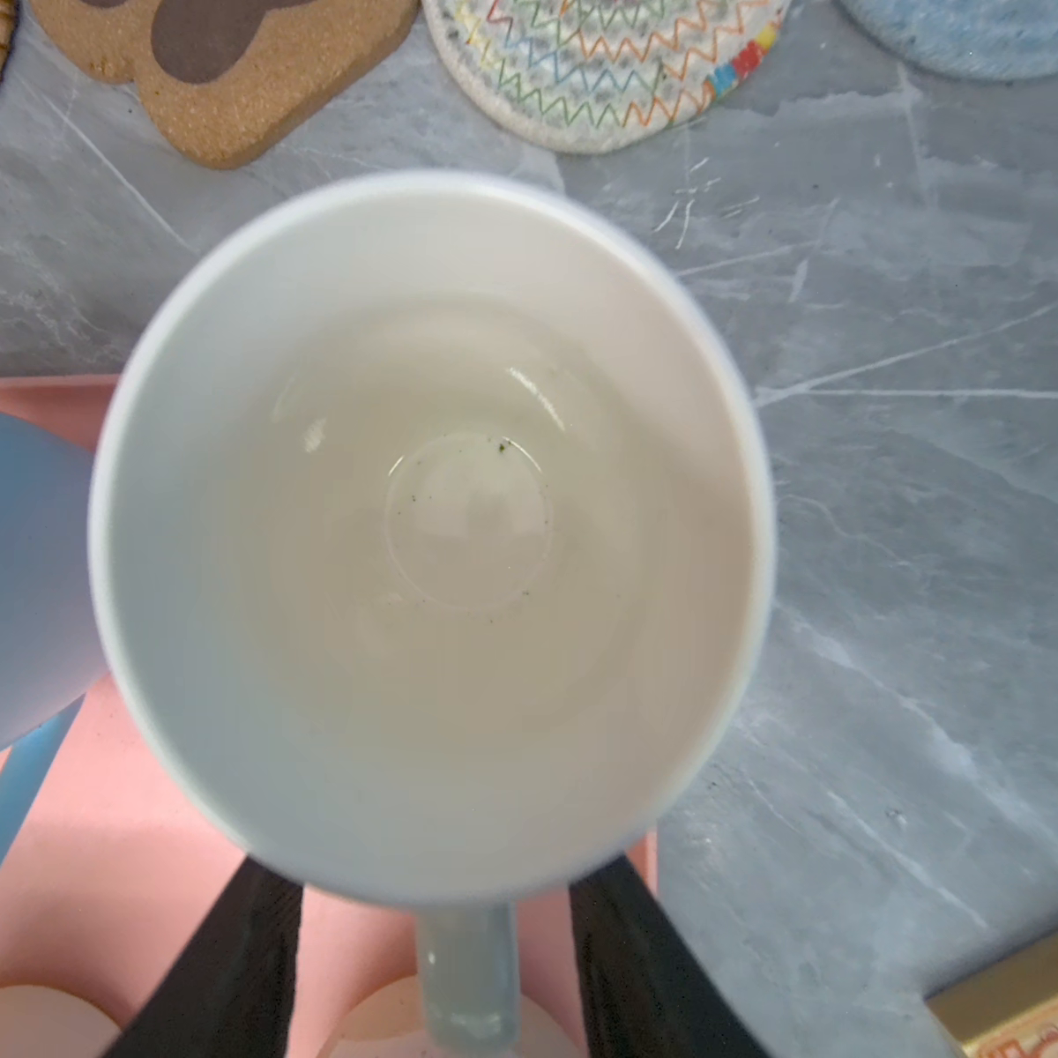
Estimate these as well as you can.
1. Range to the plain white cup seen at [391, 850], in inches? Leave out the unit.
3.0
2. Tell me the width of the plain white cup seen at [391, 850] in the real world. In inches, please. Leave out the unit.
3.2
